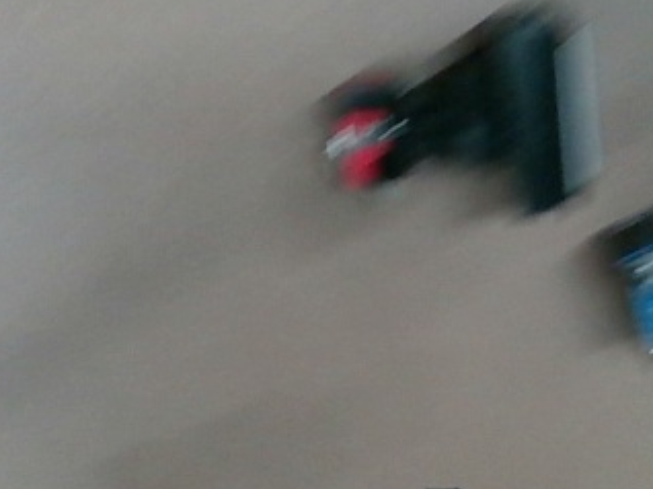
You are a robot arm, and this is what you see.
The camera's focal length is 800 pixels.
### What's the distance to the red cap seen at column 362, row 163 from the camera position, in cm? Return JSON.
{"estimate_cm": 22}

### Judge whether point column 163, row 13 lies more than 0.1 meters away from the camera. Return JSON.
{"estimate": true}

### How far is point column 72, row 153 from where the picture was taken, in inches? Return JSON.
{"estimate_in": 9}

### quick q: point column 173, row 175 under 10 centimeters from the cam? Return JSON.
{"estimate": false}

